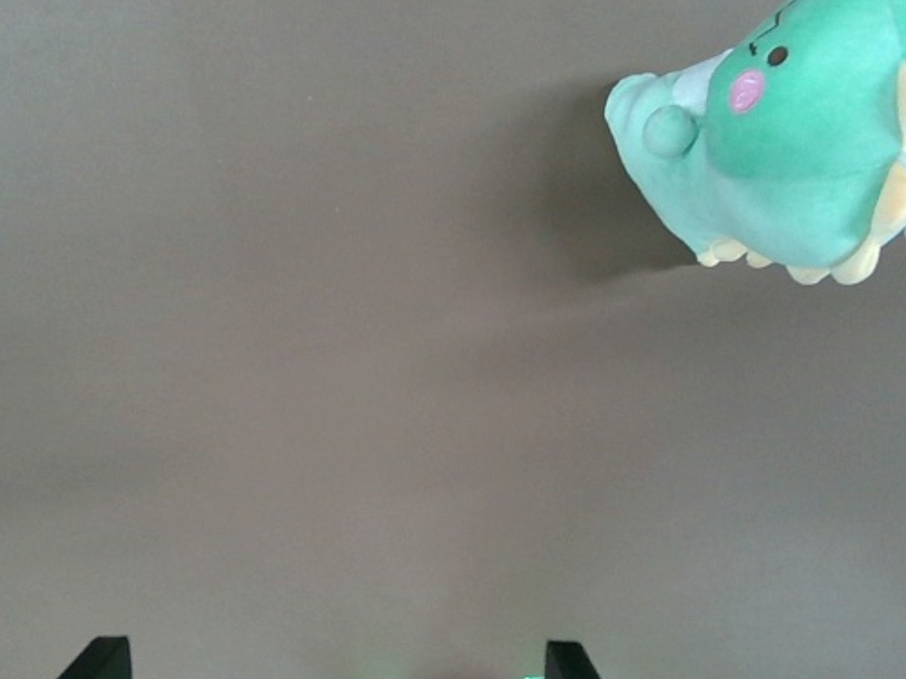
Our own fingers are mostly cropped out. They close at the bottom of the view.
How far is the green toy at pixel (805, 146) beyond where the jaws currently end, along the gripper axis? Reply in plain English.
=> Approx. 6.0 in.
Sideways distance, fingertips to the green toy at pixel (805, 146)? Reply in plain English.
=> 7.5 in right, more or less.
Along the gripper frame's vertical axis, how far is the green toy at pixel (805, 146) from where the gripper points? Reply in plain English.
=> You'd move 6.0 in up.
